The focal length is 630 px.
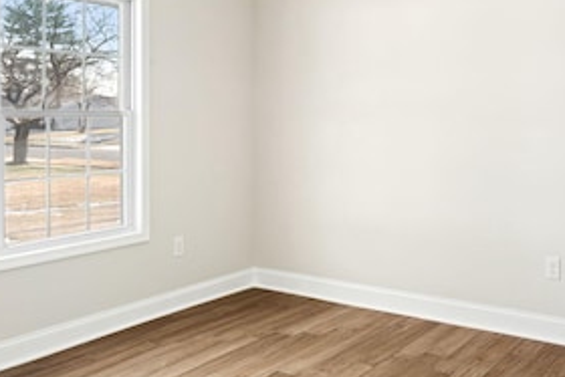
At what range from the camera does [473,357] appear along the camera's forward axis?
12.1 feet

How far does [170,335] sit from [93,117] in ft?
4.93

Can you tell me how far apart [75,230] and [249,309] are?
1339 millimetres

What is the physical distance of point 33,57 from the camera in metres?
4.01

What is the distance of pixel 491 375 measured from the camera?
342 cm

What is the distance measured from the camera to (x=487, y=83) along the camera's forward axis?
4037 mm

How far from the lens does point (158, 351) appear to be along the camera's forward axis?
157 inches

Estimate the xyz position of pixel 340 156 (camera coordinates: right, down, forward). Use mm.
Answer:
(458, -254, 4873)

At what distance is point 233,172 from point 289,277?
0.96 metres

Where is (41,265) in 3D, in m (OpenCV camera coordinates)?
(-1.40, 0.44, 4.00)

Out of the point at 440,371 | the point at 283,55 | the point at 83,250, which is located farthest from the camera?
the point at 283,55

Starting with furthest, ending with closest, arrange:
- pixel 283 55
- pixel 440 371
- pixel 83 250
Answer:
pixel 283 55, pixel 83 250, pixel 440 371

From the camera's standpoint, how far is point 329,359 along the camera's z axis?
12.3ft

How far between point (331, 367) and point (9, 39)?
2.66m

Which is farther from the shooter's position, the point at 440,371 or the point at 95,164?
the point at 95,164

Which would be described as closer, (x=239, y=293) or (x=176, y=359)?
(x=176, y=359)

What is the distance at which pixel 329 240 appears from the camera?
498cm

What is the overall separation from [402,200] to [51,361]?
245 centimetres

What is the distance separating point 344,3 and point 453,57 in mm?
1016

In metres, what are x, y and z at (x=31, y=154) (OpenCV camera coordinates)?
(-1.50, -0.22, 4.05)

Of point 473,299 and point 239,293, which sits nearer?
point 473,299

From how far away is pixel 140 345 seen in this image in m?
4.10

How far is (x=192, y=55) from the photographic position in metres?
4.78
